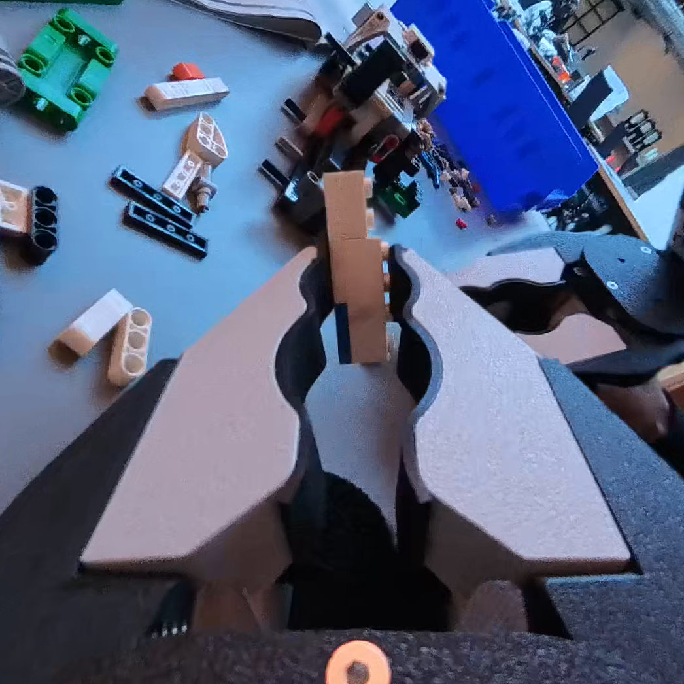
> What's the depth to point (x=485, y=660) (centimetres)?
About 5 centimeters.
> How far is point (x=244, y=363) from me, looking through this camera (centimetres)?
About 10 centimeters.
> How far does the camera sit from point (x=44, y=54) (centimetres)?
About 18 centimeters.
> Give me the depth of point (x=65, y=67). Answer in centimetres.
About 19 centimeters.
